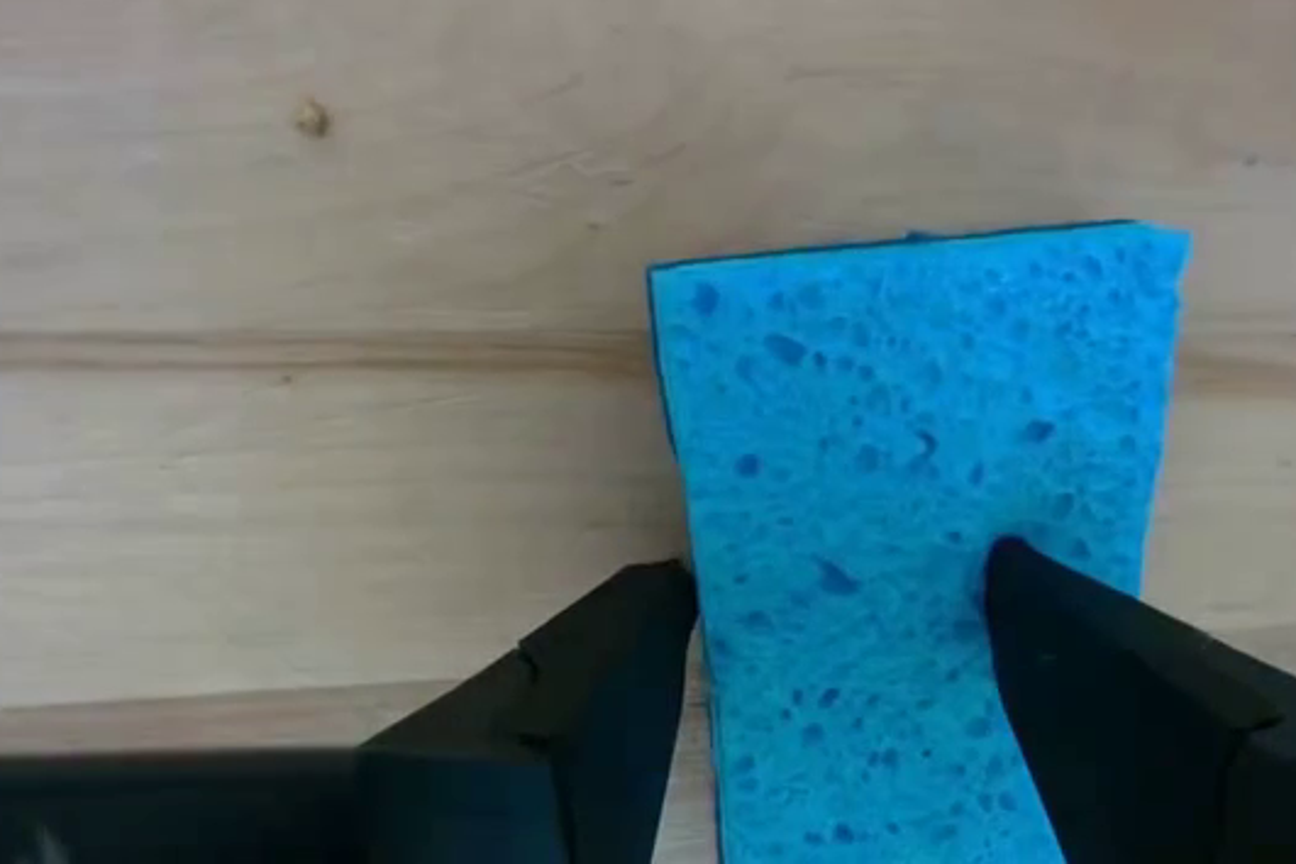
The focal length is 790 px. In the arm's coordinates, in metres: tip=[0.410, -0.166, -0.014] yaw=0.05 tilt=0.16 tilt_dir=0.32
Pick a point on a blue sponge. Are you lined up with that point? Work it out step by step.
Blue sponge: pixel (916, 384)
Going straight down, the gripper lands at: (823, 570)
Offset right in the image ≈ 0.008 m
Offset up in the image ≈ 0.029 m
Image right, in the arm's axes = (cos(yaw), sin(yaw)) = (cos(0.05), sin(0.05)) = (0.999, 0.050)
Image up, in the arm's axes = (-sin(yaw), cos(yaw)) = (-0.050, 0.999)
Move = offset right * image right + offset up * image up = 0.008 * (0.999, 0.050) + 0.029 * (-0.050, 0.999) = (0.007, 0.029) m
New position = tip + move = (0.410, -0.166) + (0.007, 0.029) = (0.417, -0.137) m
Length of the move = sqrt(0.007^2 + 0.029^2) = 0.030 m
Lined up (within 0.02 m)? 0.030 >= 0.02, so no
